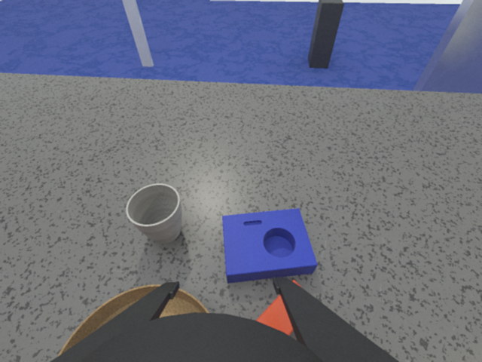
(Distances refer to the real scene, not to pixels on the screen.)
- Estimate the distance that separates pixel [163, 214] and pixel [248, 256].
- About 0.103 metres
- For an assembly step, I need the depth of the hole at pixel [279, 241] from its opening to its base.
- About 0.016 metres
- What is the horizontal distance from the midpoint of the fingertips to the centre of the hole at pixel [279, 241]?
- About 0.066 metres
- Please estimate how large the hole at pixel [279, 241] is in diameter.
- About 0.030 metres
